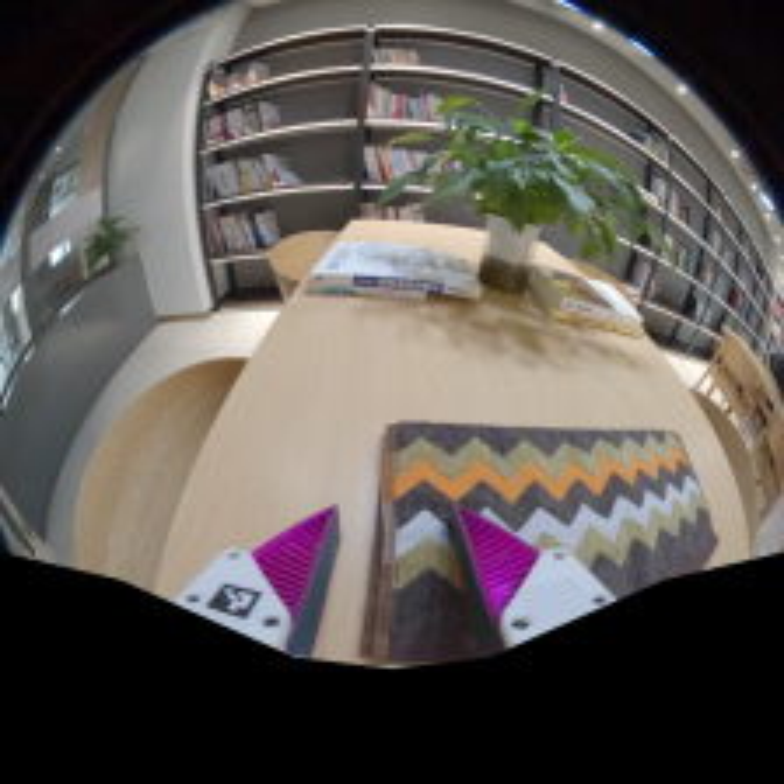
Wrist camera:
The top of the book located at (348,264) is 39 mm above the table.
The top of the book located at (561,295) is 42 mm above the table.
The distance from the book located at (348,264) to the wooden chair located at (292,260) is 392 mm.
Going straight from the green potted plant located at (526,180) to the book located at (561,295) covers 218 mm.
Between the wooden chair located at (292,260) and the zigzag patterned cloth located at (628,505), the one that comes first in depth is the zigzag patterned cloth.
